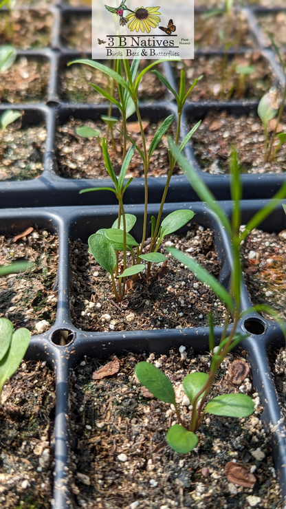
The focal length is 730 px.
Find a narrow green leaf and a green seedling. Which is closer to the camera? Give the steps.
Narrow green leaf: pixel (199, 186), depth ≈ 16.8 cm
Green seedling: pixel (146, 157), depth ≈ 22.4 cm
Comparison: 16.8 < 22.4
Answer: narrow green leaf
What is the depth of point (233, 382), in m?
0.22
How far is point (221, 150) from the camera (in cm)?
30.3
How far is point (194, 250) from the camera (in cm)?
26.0
